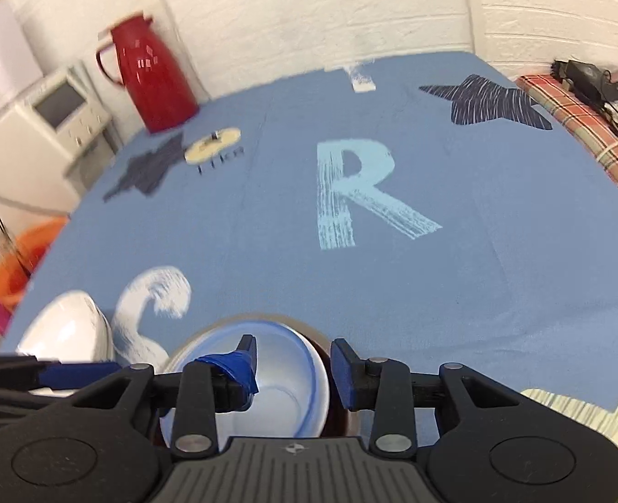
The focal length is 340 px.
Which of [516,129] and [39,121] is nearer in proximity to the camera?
[516,129]

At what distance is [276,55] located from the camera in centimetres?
70.1

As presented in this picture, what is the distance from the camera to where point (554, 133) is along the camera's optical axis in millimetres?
357

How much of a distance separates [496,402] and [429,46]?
2.688 feet

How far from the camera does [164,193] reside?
0.49 metres

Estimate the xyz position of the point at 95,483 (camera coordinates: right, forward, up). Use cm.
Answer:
(-3.4, 3.7, -3.7)

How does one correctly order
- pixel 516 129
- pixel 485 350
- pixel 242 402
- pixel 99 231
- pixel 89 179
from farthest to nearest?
pixel 89 179 → pixel 99 231 → pixel 516 129 → pixel 485 350 → pixel 242 402

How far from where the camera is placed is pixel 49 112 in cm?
58.6

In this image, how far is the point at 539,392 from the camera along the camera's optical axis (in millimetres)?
180

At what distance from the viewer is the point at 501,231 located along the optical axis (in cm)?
28.0

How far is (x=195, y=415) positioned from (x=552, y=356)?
0.24 meters

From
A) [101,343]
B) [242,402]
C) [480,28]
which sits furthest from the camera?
[480,28]

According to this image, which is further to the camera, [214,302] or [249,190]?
[249,190]

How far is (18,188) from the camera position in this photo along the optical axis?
664 mm

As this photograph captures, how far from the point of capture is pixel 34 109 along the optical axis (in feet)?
1.79

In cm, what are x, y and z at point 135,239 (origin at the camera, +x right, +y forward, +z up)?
(-23.7, 42.7, 1.8)

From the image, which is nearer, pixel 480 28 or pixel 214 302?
pixel 214 302

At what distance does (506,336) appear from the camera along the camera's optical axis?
21.6 centimetres

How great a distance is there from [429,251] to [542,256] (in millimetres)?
107

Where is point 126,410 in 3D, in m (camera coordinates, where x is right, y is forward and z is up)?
(-0.040, 0.062, -0.035)

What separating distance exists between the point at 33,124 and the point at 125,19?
310mm

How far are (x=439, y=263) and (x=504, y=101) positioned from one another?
0.35 meters

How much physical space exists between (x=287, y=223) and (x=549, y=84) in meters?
0.76
